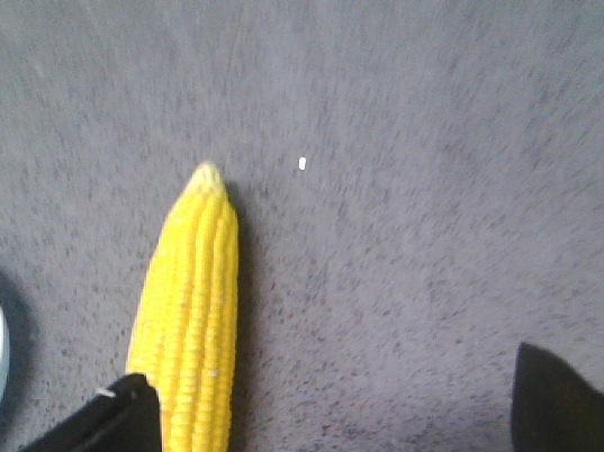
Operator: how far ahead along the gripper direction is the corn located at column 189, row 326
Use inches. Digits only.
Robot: 5.1
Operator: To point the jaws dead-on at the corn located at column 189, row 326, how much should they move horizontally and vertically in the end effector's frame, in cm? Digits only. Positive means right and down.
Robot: -6.8, 4.9
